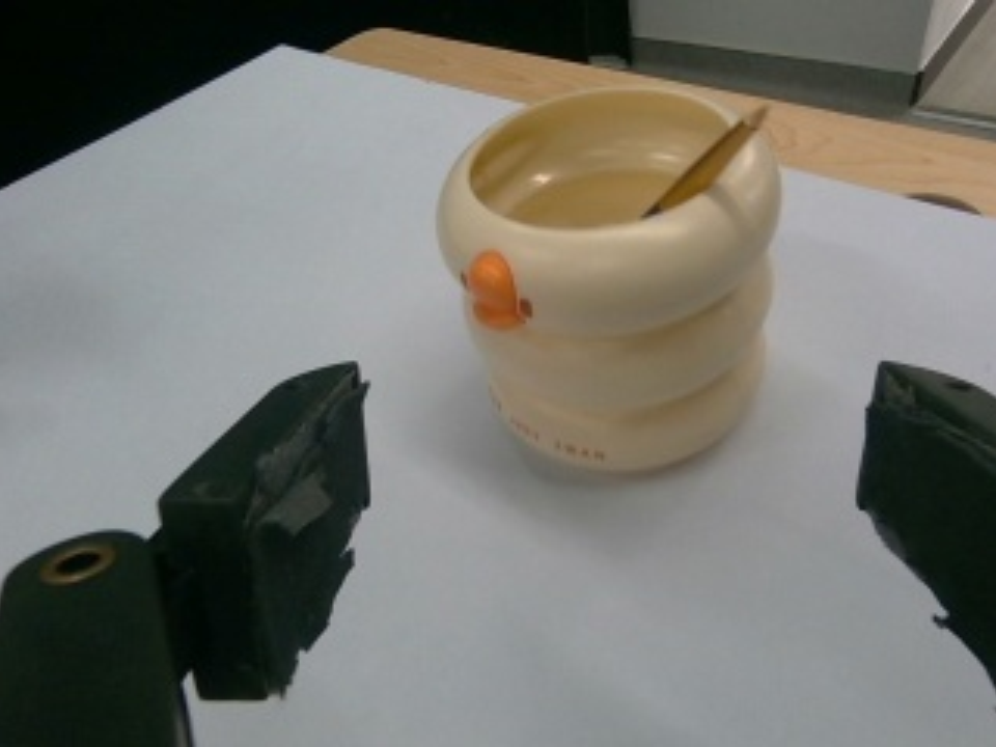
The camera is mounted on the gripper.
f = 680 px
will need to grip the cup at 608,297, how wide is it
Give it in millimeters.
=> approximately 94 mm
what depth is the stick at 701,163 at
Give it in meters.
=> approximately 0.189 m
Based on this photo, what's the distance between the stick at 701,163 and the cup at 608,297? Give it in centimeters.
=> approximately 5.0 cm
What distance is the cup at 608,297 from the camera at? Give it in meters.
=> approximately 0.174 m
